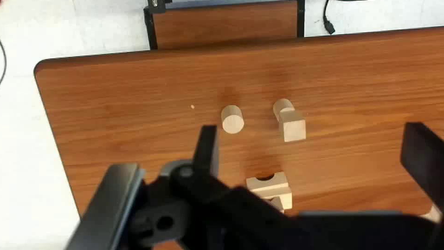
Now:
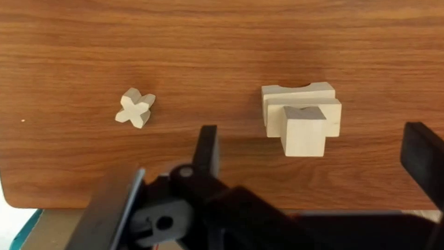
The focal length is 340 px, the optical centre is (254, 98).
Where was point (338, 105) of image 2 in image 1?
[290, 193]
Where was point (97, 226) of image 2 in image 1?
on the gripper
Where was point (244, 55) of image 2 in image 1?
[233, 164]
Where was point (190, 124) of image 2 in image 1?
hidden
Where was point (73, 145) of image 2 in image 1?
hidden
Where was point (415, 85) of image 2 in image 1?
[334, 166]
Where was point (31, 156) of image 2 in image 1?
hidden
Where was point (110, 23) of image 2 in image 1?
[152, 160]
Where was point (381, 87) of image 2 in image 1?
[314, 169]
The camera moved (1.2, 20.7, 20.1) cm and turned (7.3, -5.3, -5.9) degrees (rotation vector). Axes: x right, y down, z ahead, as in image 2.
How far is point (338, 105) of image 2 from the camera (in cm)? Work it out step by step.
Same point in image 1: (290, 193)
Lens distortion: small
Corrected for the turn = (290, 193) rotated by (-7.3, 5.3, 5.9) degrees = (312, 248)
Parallax in y = 248 - 105 = 143 px
Pixels from centre = 248 - 98 = 150 px
Depth = (focal length * move down - pixels from centre * move ahead) / parallax = (340 * 20.7 - 150 * 20.1) / 143 = (7038 - 3015) / 143 = 4023 / 143 = 28.1 cm
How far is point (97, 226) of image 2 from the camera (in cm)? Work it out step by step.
Same point in image 1: it moves with the camera, so can't triangulate
Estimated depth ≈ 8.6 cm
